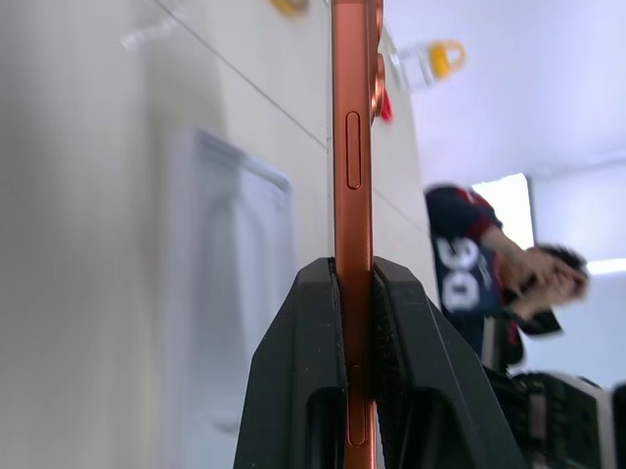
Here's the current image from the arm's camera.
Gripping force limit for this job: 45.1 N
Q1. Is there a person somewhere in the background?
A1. Yes, a blurry person can be seen on the right side of the photo.

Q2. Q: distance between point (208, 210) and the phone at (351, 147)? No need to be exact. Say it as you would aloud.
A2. Fifteen centimetres

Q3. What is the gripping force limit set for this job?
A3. The gripping force limit is 45.1 N.

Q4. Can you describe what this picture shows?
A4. A dark gripper holds a thin copper-orange object, seen edge-on, above a pale table with a white tray-like item on it, while a person in dark clothing and other items are blurry in the background.

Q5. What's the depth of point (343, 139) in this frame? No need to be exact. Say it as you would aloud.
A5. Nine centimetres

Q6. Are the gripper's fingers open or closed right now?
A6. The gripper is closed on a thin object held between its fingers.

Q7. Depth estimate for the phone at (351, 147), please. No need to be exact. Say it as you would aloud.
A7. Nine centimetres

